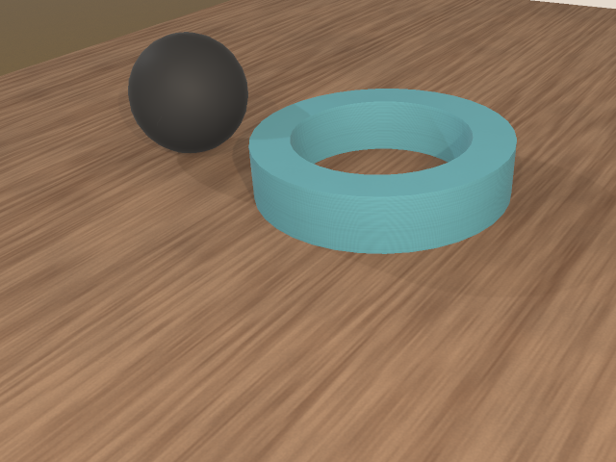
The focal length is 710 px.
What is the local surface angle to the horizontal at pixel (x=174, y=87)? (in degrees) 63
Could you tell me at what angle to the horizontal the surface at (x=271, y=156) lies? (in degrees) 0
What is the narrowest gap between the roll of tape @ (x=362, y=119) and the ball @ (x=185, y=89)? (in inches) 0.7
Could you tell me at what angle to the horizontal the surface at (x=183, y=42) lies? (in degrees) 17
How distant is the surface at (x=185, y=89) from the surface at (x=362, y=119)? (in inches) 3.3
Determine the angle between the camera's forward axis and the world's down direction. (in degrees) 59
